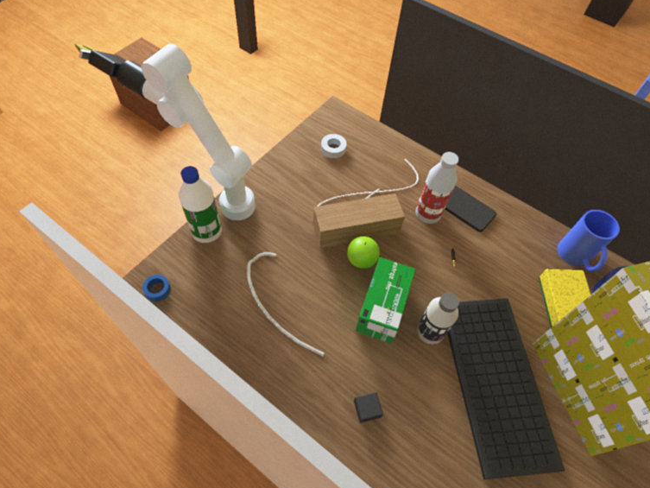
Depth reading at the bottle @ (438, 189) in inches? Leave out the unit. 35.9
Compare the depth of the keyboard @ (501, 393) and the block @ (357, 219); which is closer to the camera? keyboard
For this image, is the box @ (385, 301) less than 60 inches away from the camera? Yes or no? yes
The block @ (357, 219) from the bottle @ (438, 189), distance in inches? Leave out the unit. 6.4
